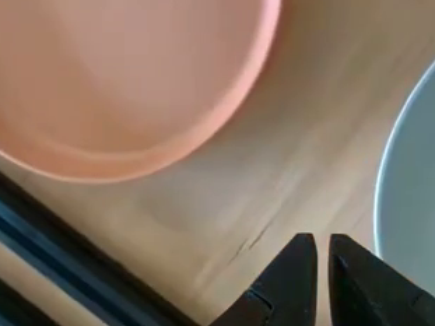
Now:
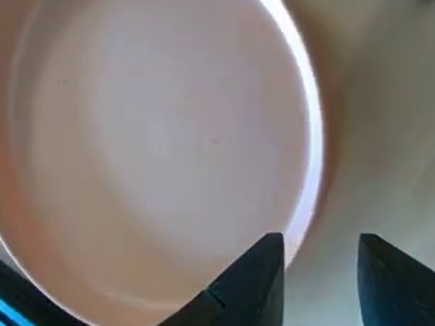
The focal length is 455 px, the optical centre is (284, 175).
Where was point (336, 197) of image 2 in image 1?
[277, 71]
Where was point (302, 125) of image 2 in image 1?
[257, 2]
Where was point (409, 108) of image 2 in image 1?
[350, 0]
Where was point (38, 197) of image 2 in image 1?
out of view
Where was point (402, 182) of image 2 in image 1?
[334, 63]
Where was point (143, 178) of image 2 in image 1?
[94, 33]
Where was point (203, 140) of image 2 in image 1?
[162, 4]
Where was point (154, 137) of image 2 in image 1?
out of view
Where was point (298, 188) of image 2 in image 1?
[244, 58]
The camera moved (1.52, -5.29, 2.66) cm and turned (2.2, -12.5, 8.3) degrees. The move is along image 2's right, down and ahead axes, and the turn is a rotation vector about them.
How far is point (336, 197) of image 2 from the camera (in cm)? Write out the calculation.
In image 1: (277, 71)
Lens distortion: small
Without the rotation = (277, 71) rotated by (-2.2, 12.5, -8.3) degrees = (363, 82)
Parallax in y = 82 - 197 = -115 px
Pixels from centre = 82 - 175 = -93 px
Depth = (focal length * move down - pixels from centre * move ahead) / parallax = (455 * (-5.29) - (-93) * 2.66) / (-115) = (-2406.95 - (-247.38)) / (-115) = -2159.57 / (-115) = 18.8 cm
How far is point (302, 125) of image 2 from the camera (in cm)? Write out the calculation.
In image 1: (257, 2)
Lens distortion: small
Without the rotation = (257, 2) rotated by (-2.2, 12.5, -8.3) degrees = (333, 19)
Parallax in y = 19 - 125 = -106 px
Pixels from centre = 19 - 175 = -156 px
Depth = (focal length * move down - pixels from centre * move ahead) / parallax = (455 * (-5.29) - (-156) * 2.66) / (-106) = (-2406.95 - (-414.96)) / (-106) = -1991.99 / (-106) = 18.8 cm
